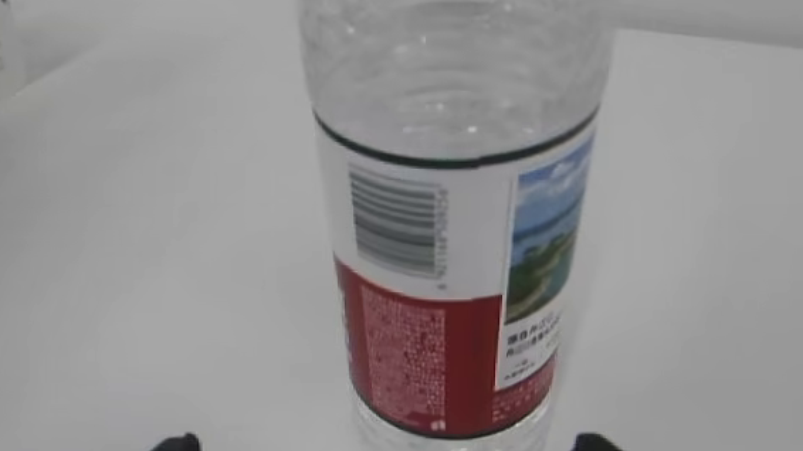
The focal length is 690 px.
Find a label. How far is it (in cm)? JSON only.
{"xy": [454, 248], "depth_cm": 15.3}
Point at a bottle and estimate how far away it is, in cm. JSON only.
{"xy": [457, 105], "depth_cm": 13.5}
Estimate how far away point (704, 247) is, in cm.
31.2
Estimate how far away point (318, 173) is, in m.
0.373
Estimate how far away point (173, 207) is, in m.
0.357
